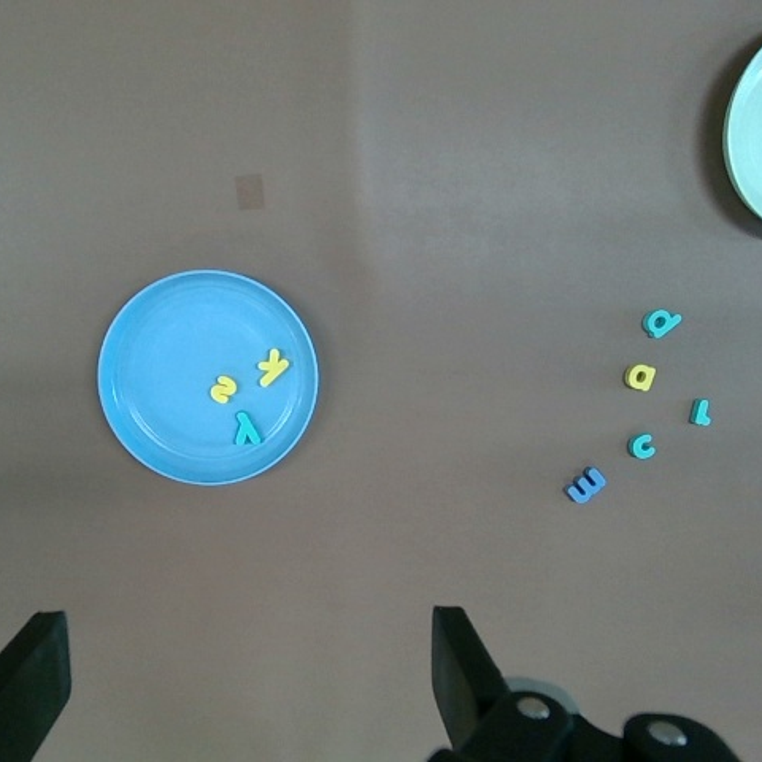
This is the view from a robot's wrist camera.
Q1. Does the blue plate at pixel (200, 326) measure less than 50 cm from side to side?
A1. yes

Q2. I'd like the distance from the camera to the blue plate at pixel (200, 326). No need to be exact.
A2. 57 cm

